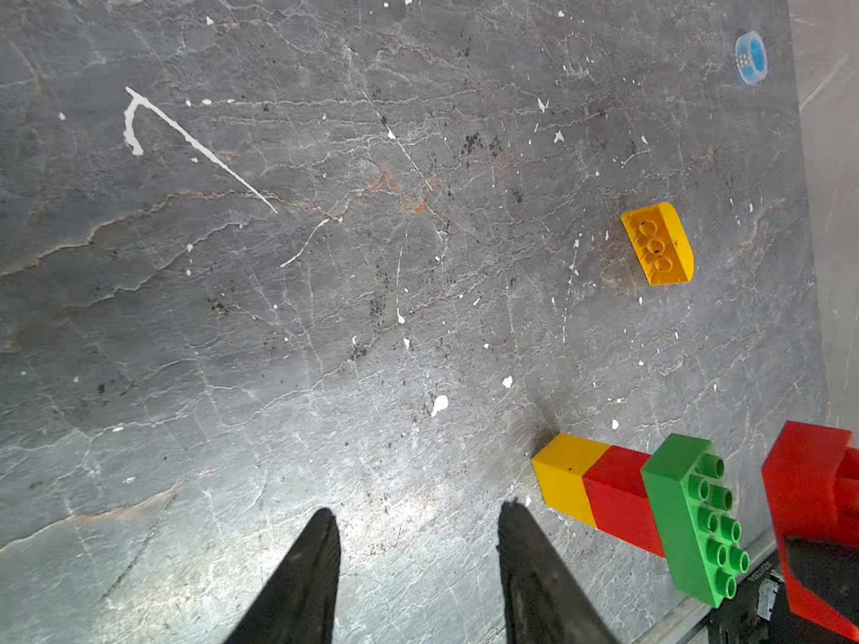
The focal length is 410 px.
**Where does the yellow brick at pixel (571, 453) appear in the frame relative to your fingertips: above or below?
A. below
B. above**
B

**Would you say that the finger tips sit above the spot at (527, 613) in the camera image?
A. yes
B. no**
A

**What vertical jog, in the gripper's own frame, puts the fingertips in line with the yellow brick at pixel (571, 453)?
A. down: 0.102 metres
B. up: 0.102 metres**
A

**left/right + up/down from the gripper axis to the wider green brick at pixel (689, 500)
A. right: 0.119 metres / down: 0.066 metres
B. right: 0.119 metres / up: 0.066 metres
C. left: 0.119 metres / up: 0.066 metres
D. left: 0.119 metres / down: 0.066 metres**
A

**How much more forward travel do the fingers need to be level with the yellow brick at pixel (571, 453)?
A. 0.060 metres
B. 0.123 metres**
B

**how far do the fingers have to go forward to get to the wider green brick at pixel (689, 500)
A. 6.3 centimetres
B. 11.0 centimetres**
A

